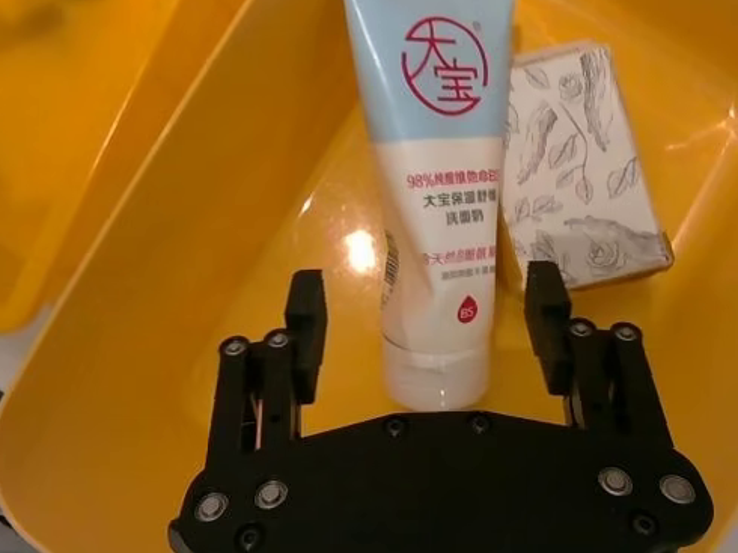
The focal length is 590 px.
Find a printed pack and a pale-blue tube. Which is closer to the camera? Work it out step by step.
Printed pack: pixel (577, 163), depth: about 22.7 cm
Pale-blue tube: pixel (440, 169), depth: about 19.8 cm
Depths: 19.8 < 22.7
Closer: pale-blue tube
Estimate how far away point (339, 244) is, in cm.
28.0
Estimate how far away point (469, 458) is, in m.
0.11
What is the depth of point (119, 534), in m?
0.20
